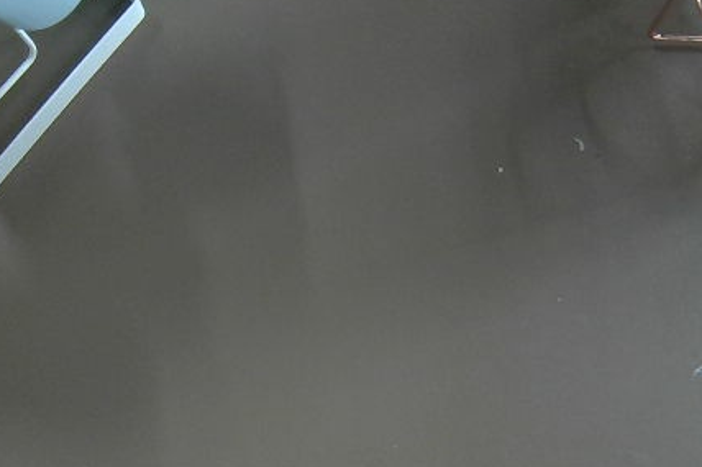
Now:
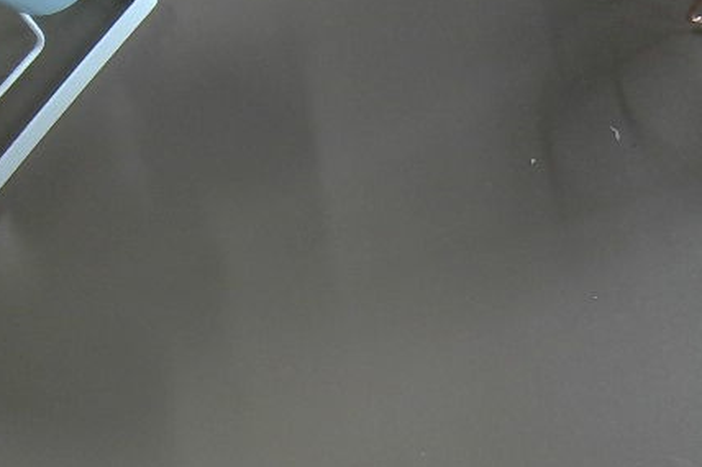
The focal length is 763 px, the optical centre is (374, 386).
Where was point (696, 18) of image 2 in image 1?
[656, 36]
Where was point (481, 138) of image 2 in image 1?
[452, 148]
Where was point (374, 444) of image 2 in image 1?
[347, 438]
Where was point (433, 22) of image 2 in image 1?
[408, 37]
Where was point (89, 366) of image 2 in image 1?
[76, 361]
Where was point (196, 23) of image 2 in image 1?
[181, 37]
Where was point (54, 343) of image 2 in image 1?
[44, 339]
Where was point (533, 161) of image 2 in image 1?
[501, 170]
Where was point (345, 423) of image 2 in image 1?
[319, 417]
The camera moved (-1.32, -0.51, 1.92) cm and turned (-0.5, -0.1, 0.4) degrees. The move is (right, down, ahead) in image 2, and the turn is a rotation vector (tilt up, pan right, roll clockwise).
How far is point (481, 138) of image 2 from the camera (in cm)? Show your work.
Same point in image 1: (452, 148)
Lens distortion: small
Corrected for the turn = (452, 148) rotated by (0.5, 0.1, -0.4) degrees = (452, 140)
Shift in x = 452 - 481 = -29 px
Pixels from centre = 452 - 374 = 78 px
Depth = (focal length * move right - pixels from centre * move ahead) / shift = (763 * (-1.32) - 78 * 1.92) / (-29) = (-1007.16 - 149.76) / (-29) = -1156.92 / (-29) = 39.9 cm
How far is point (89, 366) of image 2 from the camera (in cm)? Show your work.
Same point in image 1: (76, 361)
Lens distortion: small
Corrected for the turn = (76, 361) rotated by (0.5, 0.1, -0.4) degrees = (77, 356)
Shift in x = 77 - 89 = -12 px
Pixels from centre = 77 - 374 = -297 px
Depth = (focal length * move right - pixels from centre * move ahead) / shift = (763 * (-1.32) - (-297) * 1.92) / (-12) = (-1007.16 - (-570.24)) / (-12) = -436.92 / (-12) = 36.4 cm
